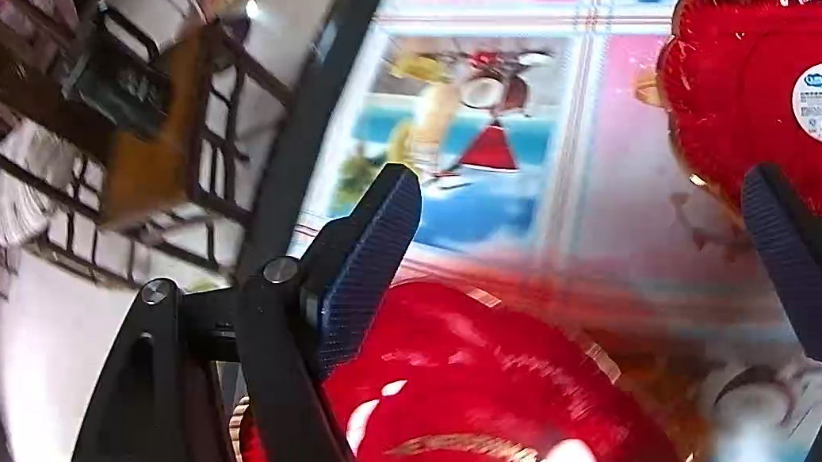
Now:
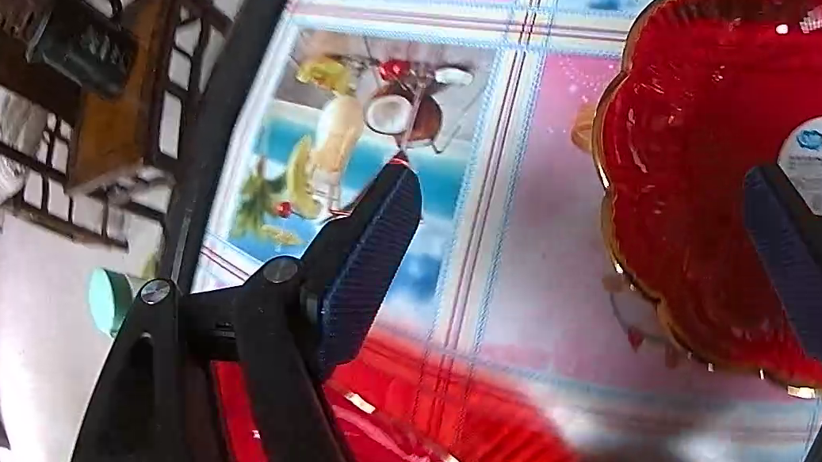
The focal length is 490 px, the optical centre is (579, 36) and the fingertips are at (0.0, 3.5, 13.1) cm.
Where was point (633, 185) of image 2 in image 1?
[688, 126]
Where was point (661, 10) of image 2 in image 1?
out of view
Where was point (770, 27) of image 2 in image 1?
[775, 2]
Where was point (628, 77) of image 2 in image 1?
[674, 49]
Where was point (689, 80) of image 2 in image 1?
[719, 47]
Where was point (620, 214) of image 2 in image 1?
[681, 147]
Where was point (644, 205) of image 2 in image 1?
[698, 139]
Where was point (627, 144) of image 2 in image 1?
[679, 97]
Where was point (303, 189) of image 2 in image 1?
[405, 160]
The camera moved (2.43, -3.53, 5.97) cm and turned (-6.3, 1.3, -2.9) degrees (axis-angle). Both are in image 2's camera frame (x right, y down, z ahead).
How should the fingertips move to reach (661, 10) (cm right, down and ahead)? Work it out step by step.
Same point in image 1: out of view, so can't triangulate
Depth by eye ~ 17.1 cm
Right of the camera = (x - centre x) * depth / focal length = (661 - 579) * 17.1 / 490 = 2.9 cm
Down from the camera = (y - centre y) * depth / focal length = (10 - 36) * 17.1 / 490 = -0.9 cm
Offset = (right, down, depth) - fingertips = (2.9, -0.9, 17.1) - (0.0, 3.5, 13.1) = (2.9, -4.4, 4.0) cm
Between the fingers? no
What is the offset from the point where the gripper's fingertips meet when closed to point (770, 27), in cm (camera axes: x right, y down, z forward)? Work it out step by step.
Same point in image 1: (775, 2)
Lens distortion: small
Corrected for the turn = (775, 2) rotated by (6.3, -1.3, 2.9) degrees = (767, -42)
Shift in y = -42 - 27 = -69 px
Pixels from centre = -42 - 36 = -78 px
Depth = (focal length * move down - pixels from centre * move ahead) / shift = (490 * (-3.53) - (-78) * 5.97) / (-69) = (-1729.7 - (-465.66)) / (-69) = -1264.04 / (-69) = 18.3 cm
Right of the camera ~ 7.5 cm
Down from the camera ~ -0.4 cm
Offset = (right, down, depth) - fingertips = (7.5, -0.4, 18.3) - (0.0, 3.5, 13.1) = (7.5, -3.9, 5.2) cm
Between the fingers? no
